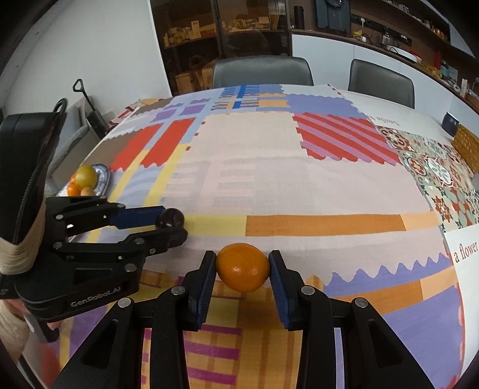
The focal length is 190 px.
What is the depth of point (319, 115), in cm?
33.9
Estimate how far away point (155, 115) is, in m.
0.454
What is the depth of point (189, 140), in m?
0.311
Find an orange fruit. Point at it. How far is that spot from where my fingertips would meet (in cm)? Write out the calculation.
Where the fingertips would meet: at (244, 257), depth ≈ 12.9 cm
Orange fruit: at (242, 265), depth ≈ 10.4 cm
Ahead = object depth - fingertip depth = 10.4 - 12.9 = -2.5 cm
Right of the fingertips ≈ -0.1 cm
Down from the fingertips ≈ -0.2 cm
Total distance = √(ahead² + right² + down²) = √((-2.5)² + (-0.1)² + (-0.2)²) = 2.5 cm
